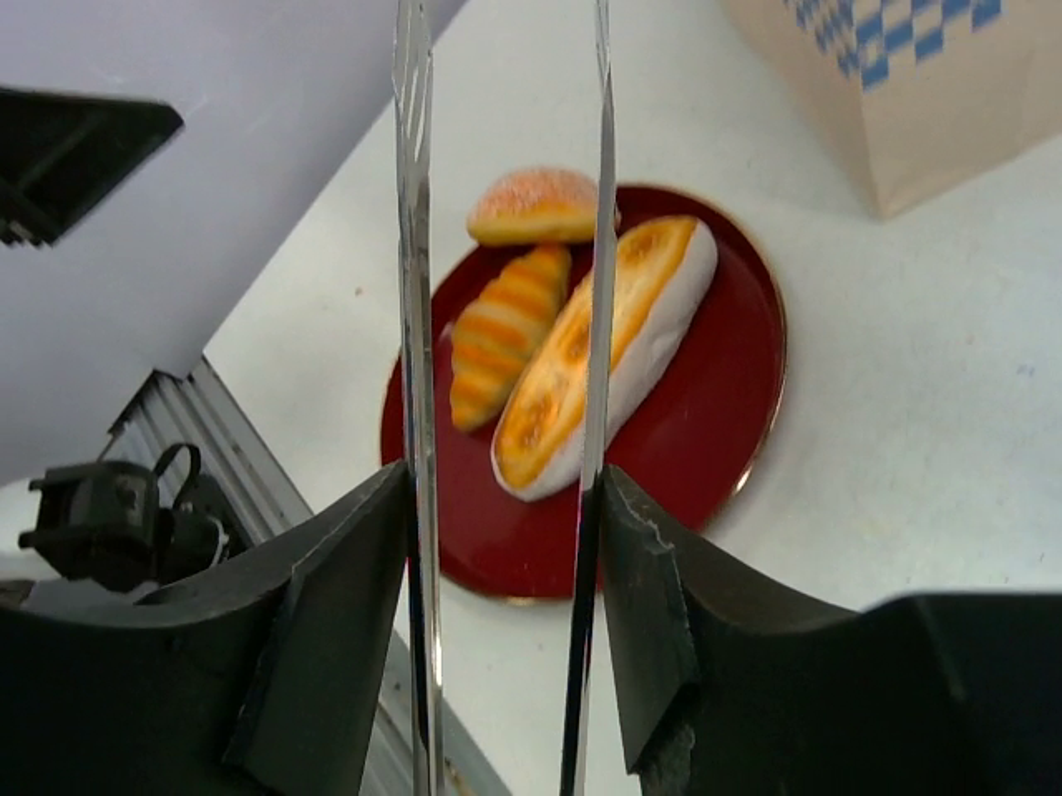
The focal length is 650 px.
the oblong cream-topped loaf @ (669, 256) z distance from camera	0.39 metres
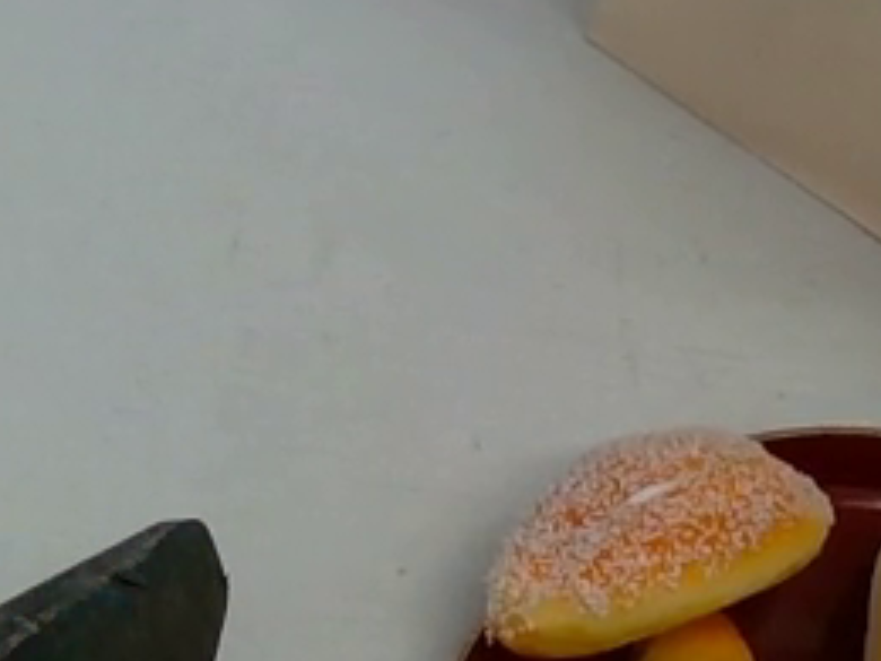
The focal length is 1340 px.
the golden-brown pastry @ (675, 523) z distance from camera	0.36 metres
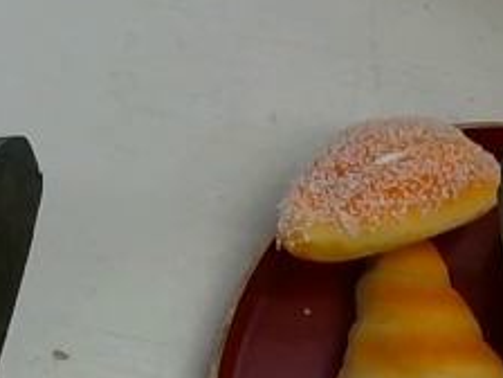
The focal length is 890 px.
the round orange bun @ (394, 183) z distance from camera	0.36 metres
